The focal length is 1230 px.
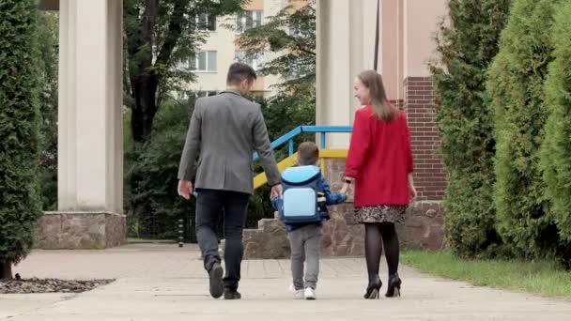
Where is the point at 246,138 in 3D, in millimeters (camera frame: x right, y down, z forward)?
(-297, -168, 9359)

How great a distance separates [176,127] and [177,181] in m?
1.75

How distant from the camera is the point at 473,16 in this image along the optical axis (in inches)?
582

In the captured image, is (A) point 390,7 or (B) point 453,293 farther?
(A) point 390,7

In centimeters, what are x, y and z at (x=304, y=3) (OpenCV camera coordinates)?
(76, -620, 4841)

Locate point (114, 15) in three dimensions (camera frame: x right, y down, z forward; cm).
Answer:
(-360, -304, 2575)

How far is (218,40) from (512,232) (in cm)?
6567

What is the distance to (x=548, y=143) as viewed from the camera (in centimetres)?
1066

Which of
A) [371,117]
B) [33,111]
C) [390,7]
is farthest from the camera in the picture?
[390,7]

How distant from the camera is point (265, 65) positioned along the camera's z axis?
42.0 meters

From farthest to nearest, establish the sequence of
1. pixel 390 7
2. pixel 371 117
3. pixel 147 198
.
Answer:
pixel 147 198 > pixel 390 7 > pixel 371 117

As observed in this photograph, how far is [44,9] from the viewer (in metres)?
28.3

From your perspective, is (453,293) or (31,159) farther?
(31,159)

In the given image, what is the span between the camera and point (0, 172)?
1162cm

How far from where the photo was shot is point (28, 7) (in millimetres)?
11766

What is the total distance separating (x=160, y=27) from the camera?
38656 mm

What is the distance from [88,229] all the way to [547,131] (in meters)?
13.5

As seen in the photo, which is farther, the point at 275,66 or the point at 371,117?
the point at 275,66

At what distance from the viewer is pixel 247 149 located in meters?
9.36

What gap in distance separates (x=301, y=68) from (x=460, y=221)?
27.7 m

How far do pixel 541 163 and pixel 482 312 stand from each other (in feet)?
12.1

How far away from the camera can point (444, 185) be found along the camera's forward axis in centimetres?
1933

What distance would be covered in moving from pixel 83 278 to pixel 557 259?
5.01 meters
